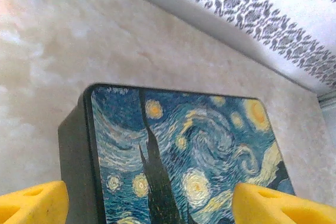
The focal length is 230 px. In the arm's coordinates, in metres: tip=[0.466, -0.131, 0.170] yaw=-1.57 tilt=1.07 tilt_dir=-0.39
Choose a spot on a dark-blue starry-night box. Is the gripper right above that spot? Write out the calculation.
Dark-blue starry-night box: pixel (188, 142)
Going straight down, the gripper lands at: (87, 206)
Offset right in the image ~ 0.082 m
Offset up in the image ~ 0.057 m
Image right, in the arm's axes = (cos(yaw), sin(yaw)) = (cos(-1.57), sin(-1.57)) = (0.001, -1.000)
Image up, in the arm's axes = (-sin(yaw), cos(yaw)) = (1.000, 0.001)
Move = offset right * image right + offset up * image up = 0.082 * (0.001, -1.000) + 0.057 * (1.000, 0.001) = (0.057, -0.082) m
New position = tip + move = (0.466, -0.131) + (0.057, -0.082) = (0.523, -0.213) m
Distance to move = sqrt(0.057**2 + (-0.082)**2) = 0.100 m
Lined up (within 0.02 m)? 0.100 >= 0.02, so no
